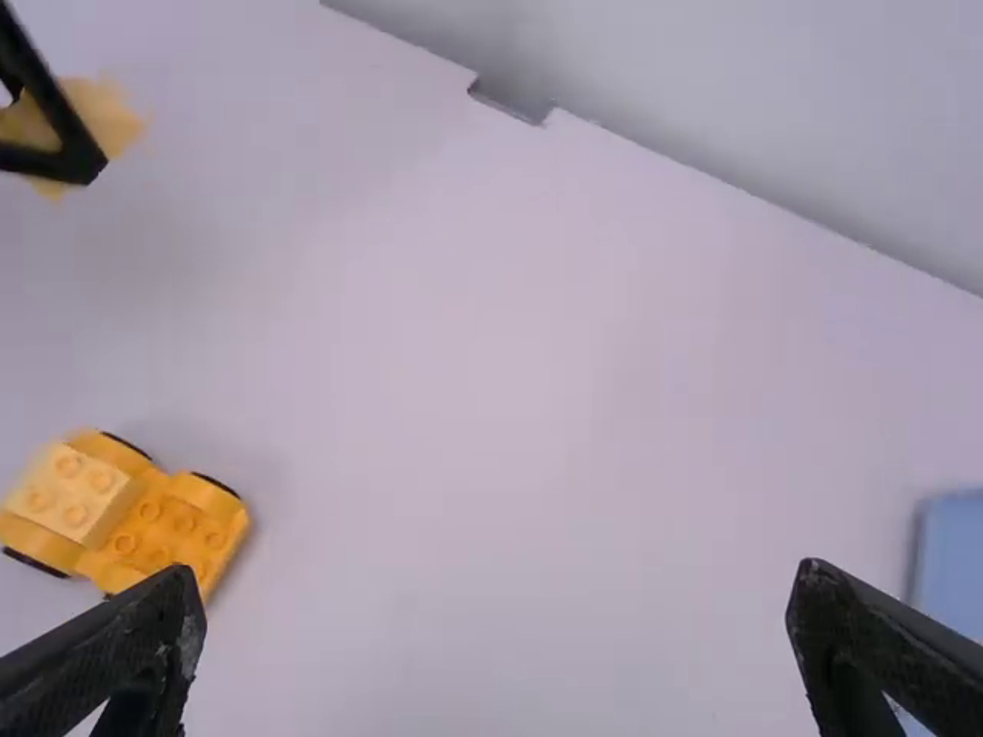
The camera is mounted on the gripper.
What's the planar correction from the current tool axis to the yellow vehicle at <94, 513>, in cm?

16.4 cm left, 8.4 cm down

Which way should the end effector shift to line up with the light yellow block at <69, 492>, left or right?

left

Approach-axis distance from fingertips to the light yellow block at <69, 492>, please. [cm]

12.8 cm

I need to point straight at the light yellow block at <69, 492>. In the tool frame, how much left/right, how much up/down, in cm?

17.5 cm left, 7.7 cm down

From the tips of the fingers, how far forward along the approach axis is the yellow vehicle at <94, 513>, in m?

0.123 m

